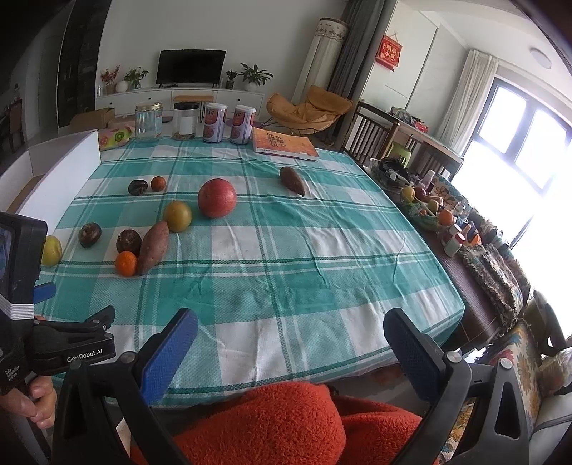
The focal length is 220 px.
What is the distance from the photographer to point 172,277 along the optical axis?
0.856 ft

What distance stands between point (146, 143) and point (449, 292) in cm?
89.6

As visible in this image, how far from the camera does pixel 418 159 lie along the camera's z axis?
2.732 metres

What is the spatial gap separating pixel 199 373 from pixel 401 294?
0.340 m

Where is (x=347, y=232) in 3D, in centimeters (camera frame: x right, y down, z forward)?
(11.7, -2.8, 43.5)

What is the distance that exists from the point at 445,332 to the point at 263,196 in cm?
49.7

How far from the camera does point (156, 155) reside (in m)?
0.469

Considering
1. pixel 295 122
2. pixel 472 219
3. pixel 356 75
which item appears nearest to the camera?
pixel 472 219

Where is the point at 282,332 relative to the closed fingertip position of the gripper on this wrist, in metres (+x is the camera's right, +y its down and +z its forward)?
(-0.010, 0.069, 0.125)

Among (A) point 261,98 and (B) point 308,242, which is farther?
(A) point 261,98

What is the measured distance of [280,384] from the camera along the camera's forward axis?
8.05 inches

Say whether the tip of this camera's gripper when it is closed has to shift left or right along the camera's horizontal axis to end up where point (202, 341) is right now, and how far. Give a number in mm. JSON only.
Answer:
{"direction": "left", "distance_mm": 99}

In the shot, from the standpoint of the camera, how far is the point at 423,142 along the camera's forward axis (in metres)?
2.507

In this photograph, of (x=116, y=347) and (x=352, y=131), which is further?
(x=352, y=131)

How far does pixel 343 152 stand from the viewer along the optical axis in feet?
7.605

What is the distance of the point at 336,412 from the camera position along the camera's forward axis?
0.568 feet

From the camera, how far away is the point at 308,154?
0.637 m

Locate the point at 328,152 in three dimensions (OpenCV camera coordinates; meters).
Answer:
(0.145, -0.349, 0.767)

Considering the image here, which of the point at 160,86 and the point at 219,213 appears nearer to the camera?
the point at 219,213

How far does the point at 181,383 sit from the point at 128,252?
0.585 feet

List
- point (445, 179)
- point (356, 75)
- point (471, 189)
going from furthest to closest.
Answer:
point (471, 189)
point (356, 75)
point (445, 179)

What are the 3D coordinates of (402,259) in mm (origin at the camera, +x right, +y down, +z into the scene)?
(239, 28, 424)

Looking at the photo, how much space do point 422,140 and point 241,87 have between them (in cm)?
257.2

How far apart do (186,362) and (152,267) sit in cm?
13.5

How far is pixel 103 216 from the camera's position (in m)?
0.289

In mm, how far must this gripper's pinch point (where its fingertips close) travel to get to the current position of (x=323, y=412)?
129

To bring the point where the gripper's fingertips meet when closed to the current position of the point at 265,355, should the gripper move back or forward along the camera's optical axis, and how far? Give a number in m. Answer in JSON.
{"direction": "forward", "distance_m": 0.100}
